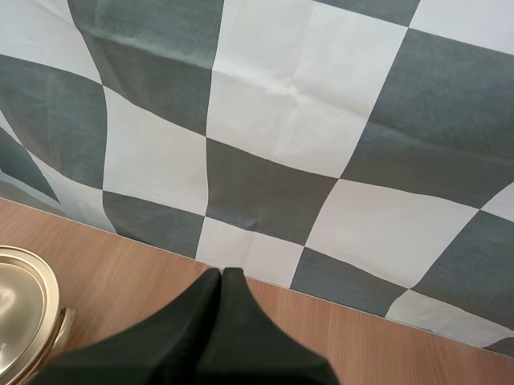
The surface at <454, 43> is 14.9 inches above the tabletop.
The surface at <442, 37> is 15.0 inches above the tabletop.
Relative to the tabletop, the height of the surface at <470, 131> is 12.7 inches.
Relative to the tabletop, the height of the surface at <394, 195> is 8.7 inches.
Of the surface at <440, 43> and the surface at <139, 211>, the surface at <139, 211> is lower.
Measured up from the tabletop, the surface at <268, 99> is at 11.4 inches.
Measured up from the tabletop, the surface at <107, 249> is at 0.0 inches.
